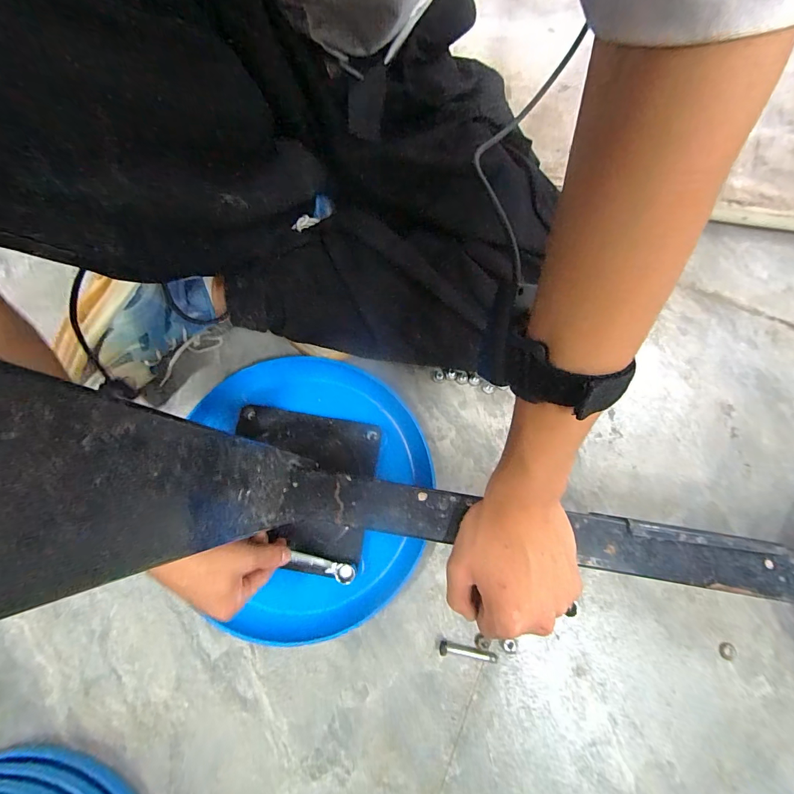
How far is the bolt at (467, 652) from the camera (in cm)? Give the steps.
Edges: (438, 648), (497, 655)
Real span ≈ 6.1 cm
Span in the image = √((497 − 438)² + (655 − 648)²) = 59 px
Focal length ≈ 380 px
Distance from the camera = focal length × real span / span in the image = 380 × 6.1 / 59 = 39.3 cm
